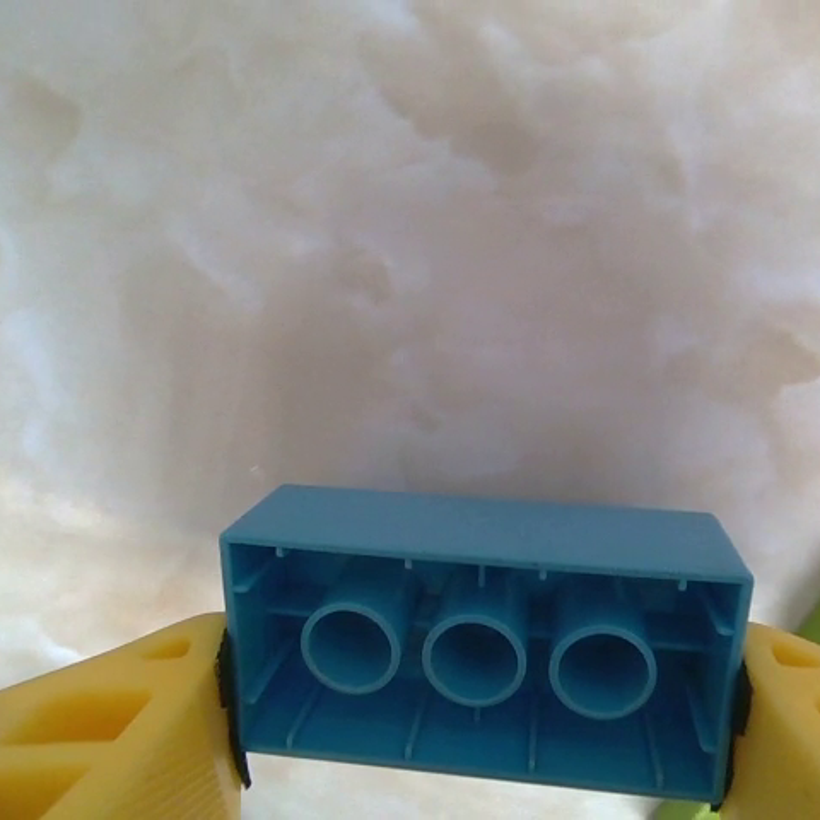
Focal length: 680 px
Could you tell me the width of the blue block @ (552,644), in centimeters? 3.6cm
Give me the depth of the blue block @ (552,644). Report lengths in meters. 0.084m
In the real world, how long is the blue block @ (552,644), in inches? 2.5in
